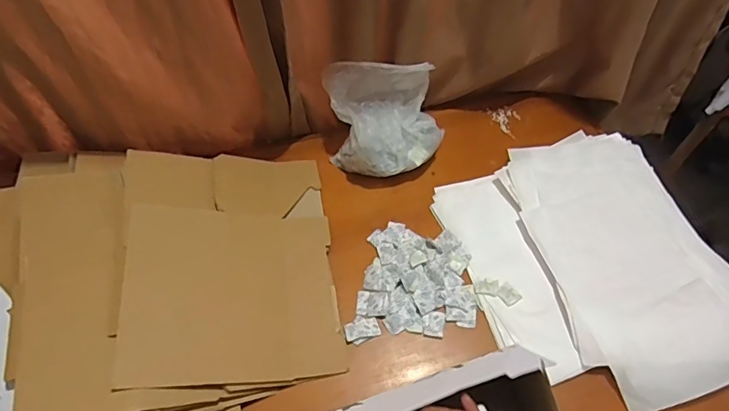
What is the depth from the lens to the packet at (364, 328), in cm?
73.1
